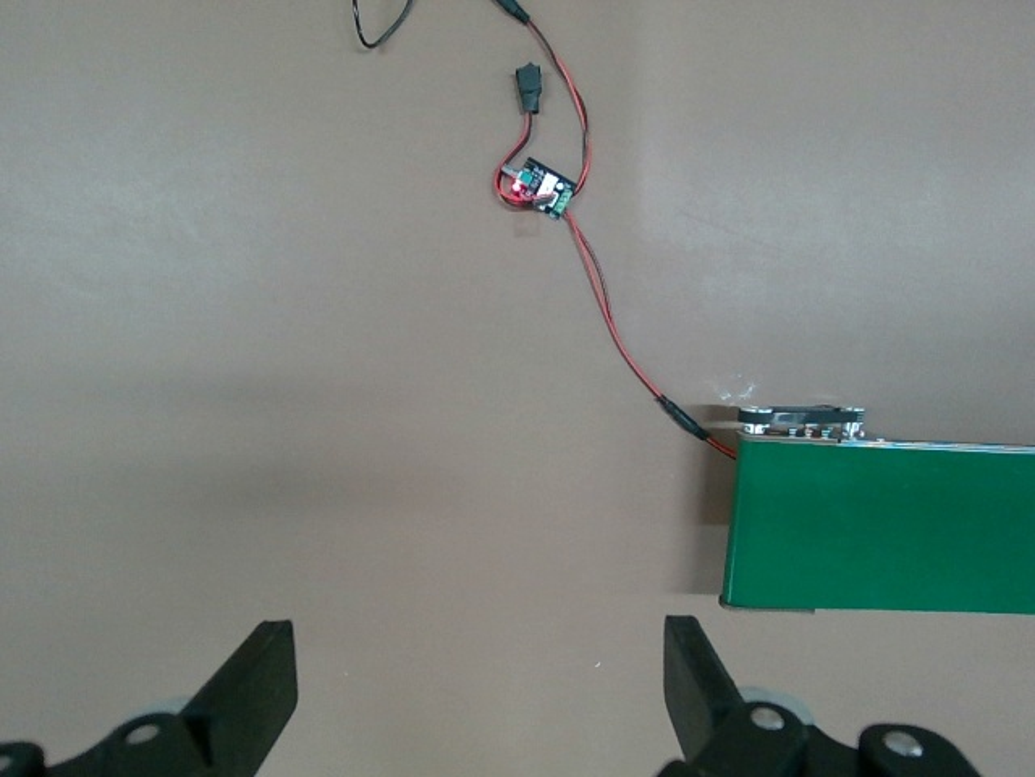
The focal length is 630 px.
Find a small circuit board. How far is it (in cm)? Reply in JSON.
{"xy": [537, 182], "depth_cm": 54.1}
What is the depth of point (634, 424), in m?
0.589
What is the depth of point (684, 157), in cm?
55.2
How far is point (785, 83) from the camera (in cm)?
54.4
